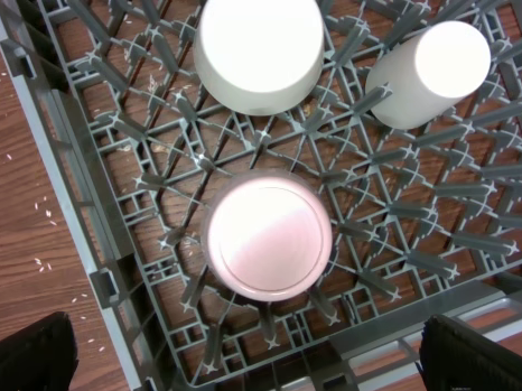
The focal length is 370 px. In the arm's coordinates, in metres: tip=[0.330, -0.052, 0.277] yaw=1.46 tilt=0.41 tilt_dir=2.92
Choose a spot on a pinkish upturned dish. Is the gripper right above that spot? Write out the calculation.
Pinkish upturned dish: at (270, 238)
Going straight down, the gripper lands at: (236, 239)
Error right in the picture: about 0.026 m
Error up in the picture: about 0.001 m
Picture right, in the arm's axes = (cos(yaw), sin(yaw)) = (cos(1.46), sin(1.46)) = (0.111, 0.994)
Picture up, in the arm's axes = (-sin(yaw), cos(yaw)) = (-0.994, 0.111)
Move = error right * picture right + error up * picture up = 0.026 * (0.111, 0.994) + 0.001 * (-0.994, 0.111) = (0.002, 0.026) m
New position = tip + move = (0.330, -0.052) + (0.002, 0.026) = (0.332, -0.026) m
Length of the move = sqrt(0.002^2 + 0.026^2) = 0.026 m
Lined up (within 0.02 m)? 0.026 >= 0.02, so no
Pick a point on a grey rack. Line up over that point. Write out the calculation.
Grey rack: at (115, 279)
Going straight down, the gripper lands at: (236, 239)
Error right in the picture: about -0.101 m
Error up in the picture: about -0.036 m
Picture right, in the arm's axes = (cos(yaw), sin(yaw)) = (cos(1.46), sin(1.46)) = (0.111, 0.994)
Picture up, in the arm's axes = (-sin(yaw), cos(yaw)) = (-0.994, 0.111)
Move = error right * picture right + error up * picture up = -0.101 * (0.111, 0.994) + (-0.036) * (-0.994, 0.111) = (0.025, -0.104) m
New position = tip + move = (0.330, -0.052) + (0.025, -0.104) = (0.355, -0.156) m
Length of the move = sqrt(0.025^2 + (-0.104)^2) = 0.107 m
Lined up already (within 0.02 m)? 0.107 >= 0.02, so no
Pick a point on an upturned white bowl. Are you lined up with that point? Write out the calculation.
Upturned white bowl: at (261, 50)
Going straight down, the gripper lands at: (236, 239)
Error right in the picture: about 0.018 m
Error up in the picture: about 0.146 m
Picture right, in the arm's axes = (cos(yaw), sin(yaw)) = (cos(1.46), sin(1.46)) = (0.111, 0.994)
Picture up, in the arm's axes = (-sin(yaw), cos(yaw)) = (-0.994, 0.111)
Move = error right * picture right + error up * picture up = 0.018 * (0.111, 0.994) + 0.146 * (-0.994, 0.111) = (-0.143, 0.034) m
New position = tip + move = (0.330, -0.052) + (-0.143, 0.034) = (0.187, -0.018) m
Length of the move = sqrt((-0.143)^2 + 0.034^2) = 0.147 m
Lined up (within 0.02 m)? 0.147 >= 0.02, so no
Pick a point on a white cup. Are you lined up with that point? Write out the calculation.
White cup: at (429, 67)
Going straight down, the gripper lands at: (236, 239)
Error right in the picture: about 0.138 m
Error up in the picture: about 0.127 m
Picture right, in the arm's axes = (cos(yaw), sin(yaw)) = (cos(1.46), sin(1.46)) = (0.111, 0.994)
Picture up, in the arm's axes = (-sin(yaw), cos(yaw)) = (-0.994, 0.111)
Move = error right * picture right + error up * picture up = 0.138 * (0.111, 0.994) + 0.127 * (-0.994, 0.111) = (-0.111, 0.151) m
New position = tip + move = (0.330, -0.052) + (-0.111, 0.151) = (0.219, 0.099) m
Length of the move = sqrt((-0.111)^2 + 0.151^2) = 0.187 m
Lined up (within 0.02 m)? 0.187 >= 0.02, so no
